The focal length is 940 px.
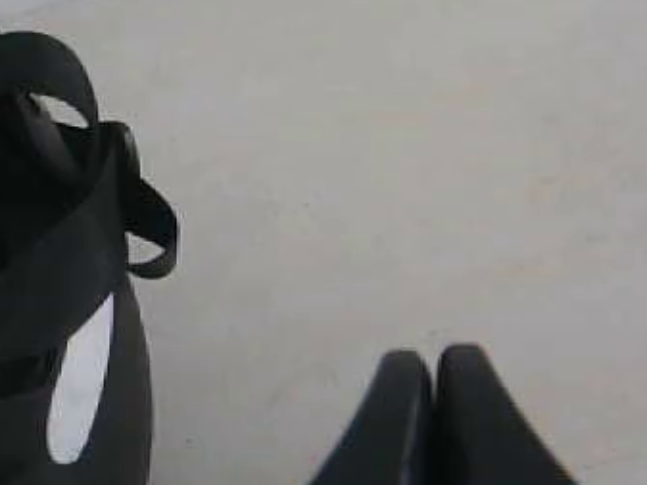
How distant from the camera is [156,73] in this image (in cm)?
57.0

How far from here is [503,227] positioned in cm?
39.1

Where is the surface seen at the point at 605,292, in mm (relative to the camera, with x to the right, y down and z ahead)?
(106, 19, 350)

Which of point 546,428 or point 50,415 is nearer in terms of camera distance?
point 50,415

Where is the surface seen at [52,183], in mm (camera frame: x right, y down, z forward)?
(-69, -16, 252)

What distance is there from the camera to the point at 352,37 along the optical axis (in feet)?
1.79

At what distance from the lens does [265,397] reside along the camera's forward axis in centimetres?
35.8

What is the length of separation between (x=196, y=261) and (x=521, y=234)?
0.14 m

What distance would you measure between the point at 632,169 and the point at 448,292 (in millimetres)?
101

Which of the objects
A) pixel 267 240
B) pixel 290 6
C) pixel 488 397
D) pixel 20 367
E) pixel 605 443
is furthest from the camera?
pixel 290 6

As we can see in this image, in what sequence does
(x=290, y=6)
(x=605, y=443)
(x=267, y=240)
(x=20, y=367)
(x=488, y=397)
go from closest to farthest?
(x=488, y=397), (x=20, y=367), (x=605, y=443), (x=267, y=240), (x=290, y=6)

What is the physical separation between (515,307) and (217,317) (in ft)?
0.40

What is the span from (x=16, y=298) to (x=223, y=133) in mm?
300

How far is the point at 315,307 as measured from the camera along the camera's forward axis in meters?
0.39

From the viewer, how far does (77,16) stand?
25.96 inches

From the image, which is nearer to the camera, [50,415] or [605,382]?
[50,415]

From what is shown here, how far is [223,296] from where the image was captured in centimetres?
40.7

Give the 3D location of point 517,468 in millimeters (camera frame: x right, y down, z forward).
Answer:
(18, 21, 87)

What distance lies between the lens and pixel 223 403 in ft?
1.19

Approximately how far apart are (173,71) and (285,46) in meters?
0.07

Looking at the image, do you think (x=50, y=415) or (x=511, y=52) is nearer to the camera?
(x=50, y=415)

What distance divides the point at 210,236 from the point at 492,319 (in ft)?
0.48

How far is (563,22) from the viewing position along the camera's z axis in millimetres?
500
